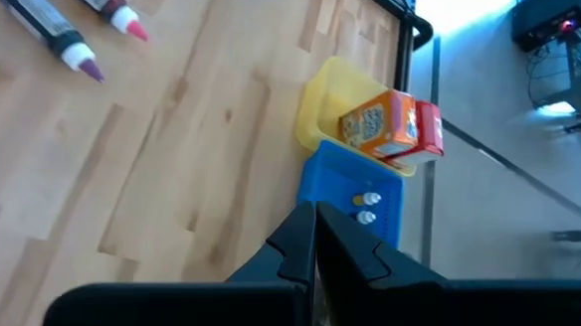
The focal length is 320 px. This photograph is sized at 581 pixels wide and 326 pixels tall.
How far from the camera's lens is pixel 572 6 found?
2541mm

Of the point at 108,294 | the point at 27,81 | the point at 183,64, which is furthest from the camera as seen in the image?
the point at 183,64

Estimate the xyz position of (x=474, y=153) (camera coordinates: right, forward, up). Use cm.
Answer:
(126.9, 222.9, 6.6)

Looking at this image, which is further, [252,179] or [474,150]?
[474,150]

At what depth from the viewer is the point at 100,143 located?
1.142ft

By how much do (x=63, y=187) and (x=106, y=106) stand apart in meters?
0.097

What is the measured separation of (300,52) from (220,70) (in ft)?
0.475

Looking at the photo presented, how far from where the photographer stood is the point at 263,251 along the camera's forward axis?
7.1cm

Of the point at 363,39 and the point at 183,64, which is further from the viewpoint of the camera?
the point at 363,39

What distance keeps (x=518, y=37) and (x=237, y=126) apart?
11.194 feet

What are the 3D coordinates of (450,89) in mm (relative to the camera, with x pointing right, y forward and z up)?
(1115, 2253, 511)

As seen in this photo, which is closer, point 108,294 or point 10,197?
point 108,294

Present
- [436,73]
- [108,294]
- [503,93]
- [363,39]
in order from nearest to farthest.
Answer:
1. [108,294]
2. [363,39]
3. [436,73]
4. [503,93]

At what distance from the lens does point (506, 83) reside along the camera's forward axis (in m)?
2.686

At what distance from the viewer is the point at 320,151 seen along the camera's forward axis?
16.58 inches

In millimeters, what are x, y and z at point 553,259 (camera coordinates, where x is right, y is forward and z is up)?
(1984, 2415, -731)

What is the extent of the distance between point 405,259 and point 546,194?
325.8 cm

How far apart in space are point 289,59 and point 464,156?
2031 millimetres

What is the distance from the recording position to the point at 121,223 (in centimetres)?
34.0

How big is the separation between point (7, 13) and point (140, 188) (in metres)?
0.222

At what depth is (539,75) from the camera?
2948 millimetres

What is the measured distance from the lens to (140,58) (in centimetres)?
39.0

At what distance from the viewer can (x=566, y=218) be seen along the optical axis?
8.730ft
